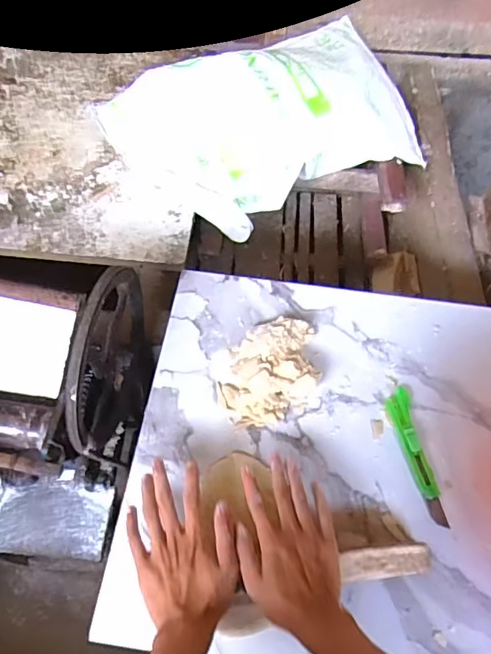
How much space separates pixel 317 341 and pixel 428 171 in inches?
28.87

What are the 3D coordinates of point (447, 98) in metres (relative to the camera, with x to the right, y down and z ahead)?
(0.636, -0.719, 1.569)

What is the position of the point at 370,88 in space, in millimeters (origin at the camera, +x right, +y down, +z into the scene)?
(283, -538, 1125)

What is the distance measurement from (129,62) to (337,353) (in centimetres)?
113.3

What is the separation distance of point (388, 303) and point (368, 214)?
56.7 cm

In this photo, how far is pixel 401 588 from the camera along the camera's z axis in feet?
1.825

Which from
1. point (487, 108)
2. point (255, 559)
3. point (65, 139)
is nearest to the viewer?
point (255, 559)

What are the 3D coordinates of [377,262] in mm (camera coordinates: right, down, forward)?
(328, -159, 1237)

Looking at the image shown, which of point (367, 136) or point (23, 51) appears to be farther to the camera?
point (23, 51)

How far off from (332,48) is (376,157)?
0.960 feet

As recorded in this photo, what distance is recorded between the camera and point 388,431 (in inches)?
25.69

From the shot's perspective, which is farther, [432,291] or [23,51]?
[23,51]

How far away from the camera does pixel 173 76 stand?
109.1 centimetres

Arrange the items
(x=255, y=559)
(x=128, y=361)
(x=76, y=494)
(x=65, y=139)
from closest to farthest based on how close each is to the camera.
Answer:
1. (x=255, y=559)
2. (x=128, y=361)
3. (x=76, y=494)
4. (x=65, y=139)

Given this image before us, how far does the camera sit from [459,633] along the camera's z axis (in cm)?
53.7

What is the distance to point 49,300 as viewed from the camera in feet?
2.076

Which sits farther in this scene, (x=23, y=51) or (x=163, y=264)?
(x=23, y=51)

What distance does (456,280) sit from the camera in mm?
1075

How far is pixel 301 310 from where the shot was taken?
749 mm

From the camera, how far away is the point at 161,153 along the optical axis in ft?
3.746

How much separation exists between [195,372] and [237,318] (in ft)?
0.346

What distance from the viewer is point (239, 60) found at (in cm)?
108.6

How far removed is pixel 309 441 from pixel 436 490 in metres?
0.163
